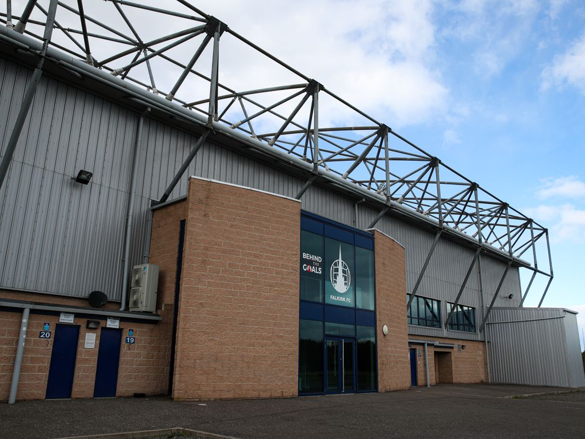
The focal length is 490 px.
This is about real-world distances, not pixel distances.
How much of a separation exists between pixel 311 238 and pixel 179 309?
544 centimetres

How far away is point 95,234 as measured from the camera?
48.4 feet

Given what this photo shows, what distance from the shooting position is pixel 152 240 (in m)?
15.9

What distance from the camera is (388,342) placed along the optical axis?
62.8 feet

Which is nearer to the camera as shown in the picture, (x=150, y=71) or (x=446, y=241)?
(x=150, y=71)

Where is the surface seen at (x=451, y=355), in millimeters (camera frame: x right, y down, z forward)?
(9590, 8215, 29519)

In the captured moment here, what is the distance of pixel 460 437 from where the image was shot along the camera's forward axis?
323 inches

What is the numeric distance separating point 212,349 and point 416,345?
51.7 ft

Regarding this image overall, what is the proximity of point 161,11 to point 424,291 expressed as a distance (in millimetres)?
20884

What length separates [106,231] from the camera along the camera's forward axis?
1502 cm

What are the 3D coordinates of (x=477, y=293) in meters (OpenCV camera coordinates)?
(13.01, 5.21, 34.35)

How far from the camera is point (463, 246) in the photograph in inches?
1343

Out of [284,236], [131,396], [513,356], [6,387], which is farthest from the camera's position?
[513,356]

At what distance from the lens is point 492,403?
15.1 metres

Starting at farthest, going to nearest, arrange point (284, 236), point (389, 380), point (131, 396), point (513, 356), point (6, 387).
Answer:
point (513, 356) > point (389, 380) > point (284, 236) > point (131, 396) > point (6, 387)

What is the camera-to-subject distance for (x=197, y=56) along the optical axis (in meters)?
15.7

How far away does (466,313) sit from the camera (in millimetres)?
32920

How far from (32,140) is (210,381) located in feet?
27.1

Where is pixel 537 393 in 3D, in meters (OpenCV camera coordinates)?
(10.76, 7.64, 21.46)

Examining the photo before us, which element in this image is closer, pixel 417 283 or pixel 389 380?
pixel 389 380

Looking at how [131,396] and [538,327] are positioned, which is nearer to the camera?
[131,396]

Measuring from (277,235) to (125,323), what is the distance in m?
5.13

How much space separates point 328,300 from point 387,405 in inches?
173
